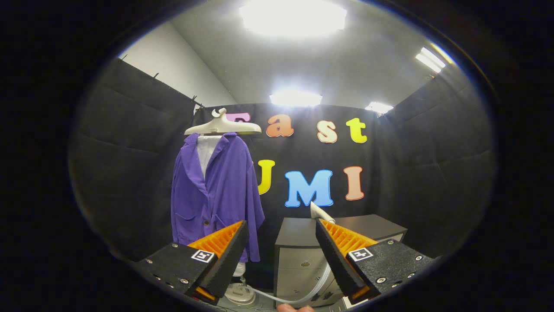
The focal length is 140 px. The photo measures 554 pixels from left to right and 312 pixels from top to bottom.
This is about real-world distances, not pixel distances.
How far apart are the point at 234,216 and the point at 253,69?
2.559 m

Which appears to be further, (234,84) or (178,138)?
(234,84)

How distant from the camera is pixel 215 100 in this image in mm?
2039

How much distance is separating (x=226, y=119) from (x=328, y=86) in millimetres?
2581

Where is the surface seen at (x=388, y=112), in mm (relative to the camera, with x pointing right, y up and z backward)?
(997, 526, -962)

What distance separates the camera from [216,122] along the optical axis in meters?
0.557

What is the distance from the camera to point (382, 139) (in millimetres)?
1000

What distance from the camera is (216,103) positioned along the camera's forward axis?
207.0 cm

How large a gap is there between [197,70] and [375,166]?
2.590 meters

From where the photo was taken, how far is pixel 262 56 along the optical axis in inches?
63.24

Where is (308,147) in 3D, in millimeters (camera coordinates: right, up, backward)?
(212, 125, -1077)

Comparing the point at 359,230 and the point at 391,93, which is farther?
the point at 391,93

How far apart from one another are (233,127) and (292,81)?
2.396 m

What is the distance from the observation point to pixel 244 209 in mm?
454

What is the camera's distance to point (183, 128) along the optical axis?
102.1cm

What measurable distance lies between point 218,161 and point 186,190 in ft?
0.615

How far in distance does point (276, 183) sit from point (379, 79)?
2.842 metres

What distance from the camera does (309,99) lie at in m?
2.664

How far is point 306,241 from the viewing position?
0.413 m

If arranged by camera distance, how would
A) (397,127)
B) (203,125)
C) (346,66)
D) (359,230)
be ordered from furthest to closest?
(346,66), (397,127), (203,125), (359,230)

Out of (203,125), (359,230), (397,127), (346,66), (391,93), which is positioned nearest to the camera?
(359,230)

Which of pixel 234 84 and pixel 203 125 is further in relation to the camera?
pixel 234 84

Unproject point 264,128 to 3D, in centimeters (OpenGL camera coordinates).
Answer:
(-13.8, 31.8, -113.5)
